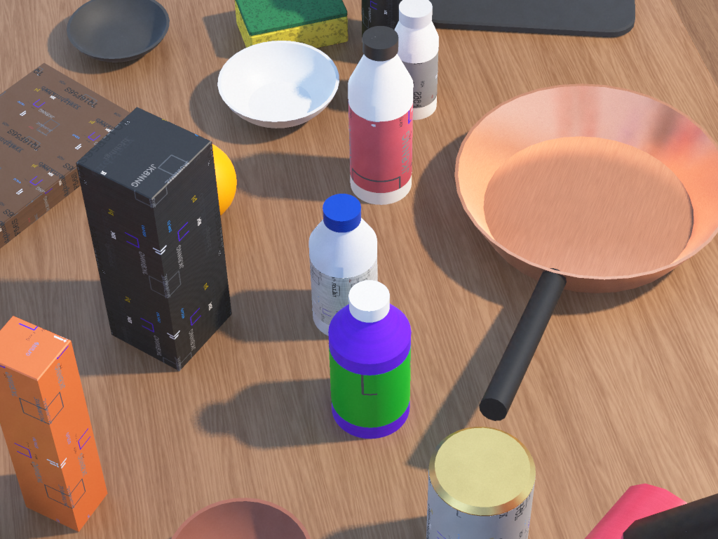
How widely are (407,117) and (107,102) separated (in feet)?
0.996

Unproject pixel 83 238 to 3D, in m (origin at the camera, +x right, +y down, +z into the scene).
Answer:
(-0.244, -0.028, 1.379)

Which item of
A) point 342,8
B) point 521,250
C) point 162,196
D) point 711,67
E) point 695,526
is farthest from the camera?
point 711,67

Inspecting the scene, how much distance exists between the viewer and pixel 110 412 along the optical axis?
1.252 meters

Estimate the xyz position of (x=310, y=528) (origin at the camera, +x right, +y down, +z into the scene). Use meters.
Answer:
(-0.037, 0.195, 1.177)

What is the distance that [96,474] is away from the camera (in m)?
1.170

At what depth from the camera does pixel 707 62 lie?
8.830ft

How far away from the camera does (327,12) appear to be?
1.521 m

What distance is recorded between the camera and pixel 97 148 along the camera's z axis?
1.163 meters

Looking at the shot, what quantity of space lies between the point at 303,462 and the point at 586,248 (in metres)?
0.325

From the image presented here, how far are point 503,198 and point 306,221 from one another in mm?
177

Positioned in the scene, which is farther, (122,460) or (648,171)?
(648,171)

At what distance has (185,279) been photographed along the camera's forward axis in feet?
4.007

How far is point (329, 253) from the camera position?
123.0 cm

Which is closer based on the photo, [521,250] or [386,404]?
[386,404]

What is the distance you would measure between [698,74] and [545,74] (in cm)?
14.8

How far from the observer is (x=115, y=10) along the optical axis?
1571mm
